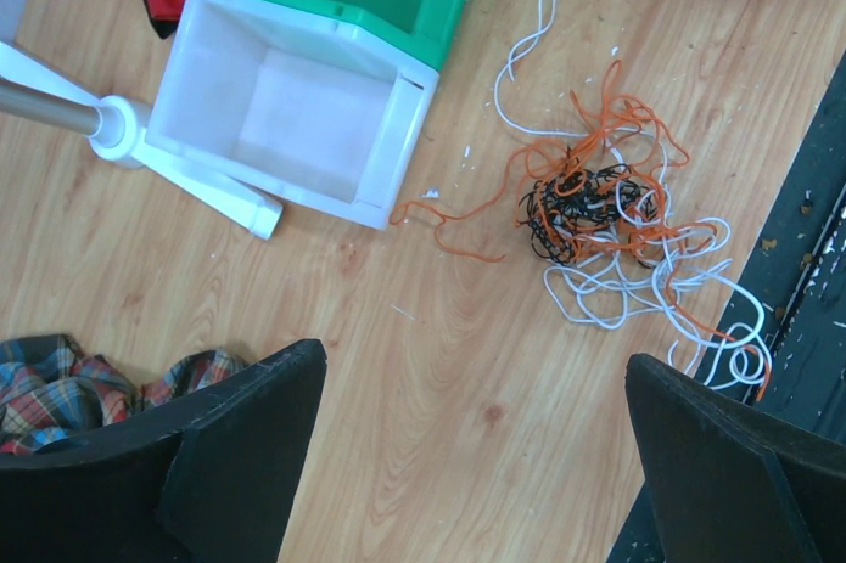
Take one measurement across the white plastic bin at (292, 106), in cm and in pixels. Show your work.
Physical span ≈ 18.6 cm
Edge pixels: (168, 62), (414, 144)
Apparent span = √((414 - 168)² + (144 - 62)²) = 259 px
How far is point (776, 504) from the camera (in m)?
0.07
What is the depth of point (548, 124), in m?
0.38
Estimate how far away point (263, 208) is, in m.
0.41
